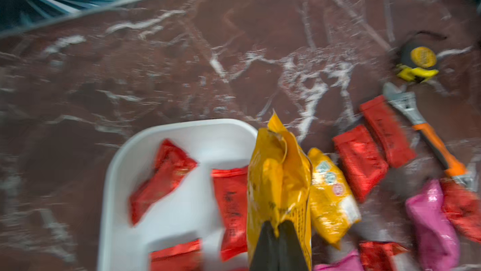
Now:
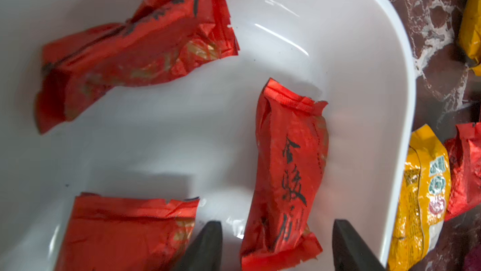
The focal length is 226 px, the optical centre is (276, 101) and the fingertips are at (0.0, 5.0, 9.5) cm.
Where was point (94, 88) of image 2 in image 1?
[146, 205]
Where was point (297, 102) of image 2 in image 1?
[231, 172]
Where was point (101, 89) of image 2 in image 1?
[148, 205]
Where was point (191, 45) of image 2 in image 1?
[176, 172]
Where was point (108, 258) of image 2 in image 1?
out of view
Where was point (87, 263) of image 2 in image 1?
out of view
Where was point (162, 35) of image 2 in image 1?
[164, 175]
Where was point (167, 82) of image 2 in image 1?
[171, 191]
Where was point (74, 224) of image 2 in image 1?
[152, 264]
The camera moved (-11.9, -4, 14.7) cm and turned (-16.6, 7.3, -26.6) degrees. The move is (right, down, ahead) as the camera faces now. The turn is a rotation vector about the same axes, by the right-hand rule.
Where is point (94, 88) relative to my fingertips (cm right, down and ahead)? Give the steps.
In image 1: (146, 205)
Lens distortion: small, but non-square pixels can throw off triangulation
Estimated depth ≈ 8.9 cm
Right of the camera = (x - centre x) · depth / focal length = (94 - 276) · 8.9 / 226 = -7.2 cm
Down from the camera = (y - centre y) · depth / focal length = (88 - 101) · 8.9 / 226 = -0.5 cm
From the fingertips = (right, down, depth) - fingertips = (-7.2, -0.5, 8.9) - (0.0, 5.0, 9.5) = (-7.2, -5.5, -0.6) cm
Would closing now pinch that exact spot? no
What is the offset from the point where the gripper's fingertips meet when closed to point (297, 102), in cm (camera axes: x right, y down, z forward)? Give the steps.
In image 1: (231, 172)
Lens distortion: small
Corrected for the turn = (231, 172) rotated by (16.6, -7.3, 26.6) degrees = (190, 74)
Parallax in x = 190 - 297 = -107 px
Pixels from centre = 190 - 276 = -86 px
Depth = (focal length · move right - pixels from centre · move ahead) / parallax = (226 · (-11.9) - (-86) · 14.7) / (-107) = (-2689.4 - (-1264.2)) / (-107) = -1425.2 / (-107) = 13.3 cm
Right of the camera = (x - centre x) · depth / focal length = (297 - 276) · 13.3 / 226 = 1.2 cm
Down from the camera = (y - centre y) · depth / focal length = (102 - 101) · 13.3 / 226 = 0.1 cm
From the fingertips = (right, down, depth) - fingertips = (1.2, 0.1, 13.3) - (0.0, 5.0, 9.5) = (1.2, -4.9, 3.8) cm
Would closing now pinch that exact spot? no
